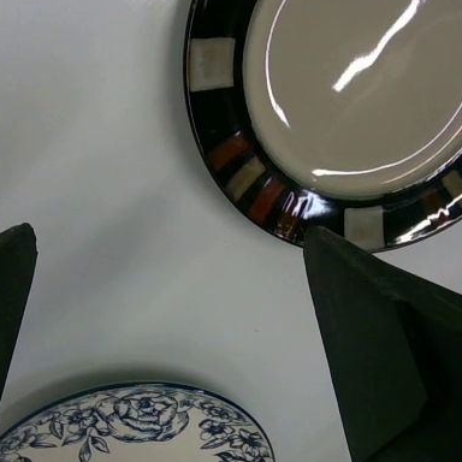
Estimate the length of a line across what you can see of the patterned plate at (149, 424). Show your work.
True size: about 15.7 cm
Opposite edges: (18, 424), (256, 424)
Size in the image = 256 - 18 = 238 px
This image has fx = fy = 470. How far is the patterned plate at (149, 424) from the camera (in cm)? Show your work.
Depth = focal length * true size / size in the image = 470 * 15.7 / 238 = 31.0 cm
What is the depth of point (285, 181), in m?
0.270
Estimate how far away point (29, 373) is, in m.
0.301
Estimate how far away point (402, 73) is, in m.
0.265
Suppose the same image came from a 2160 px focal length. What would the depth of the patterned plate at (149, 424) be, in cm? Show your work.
Depth = focal length * true size / size in the image = 2160 * 15.7 / 238 = 142.5 cm
